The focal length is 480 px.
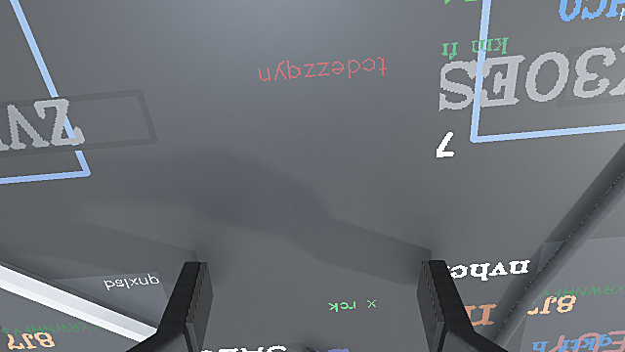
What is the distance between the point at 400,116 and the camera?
0.109m

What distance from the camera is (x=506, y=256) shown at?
0.132m

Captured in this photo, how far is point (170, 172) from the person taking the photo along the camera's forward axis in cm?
11.7

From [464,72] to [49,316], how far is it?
13.6cm

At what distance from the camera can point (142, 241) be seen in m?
0.129

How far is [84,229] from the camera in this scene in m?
0.127

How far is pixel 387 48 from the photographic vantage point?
3.94 inches

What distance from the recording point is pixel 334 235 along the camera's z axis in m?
0.128

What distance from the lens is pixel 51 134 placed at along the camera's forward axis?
11.1 centimetres

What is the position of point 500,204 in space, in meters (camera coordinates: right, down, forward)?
(0.048, 0.007, 0.123)

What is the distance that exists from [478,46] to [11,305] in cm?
14.6

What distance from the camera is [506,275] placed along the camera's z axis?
5.37 inches

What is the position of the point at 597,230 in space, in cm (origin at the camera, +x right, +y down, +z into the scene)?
(7.5, 1.4, 12.7)

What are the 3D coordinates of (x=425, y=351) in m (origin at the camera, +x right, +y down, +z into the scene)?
(0.036, 0.056, 0.155)
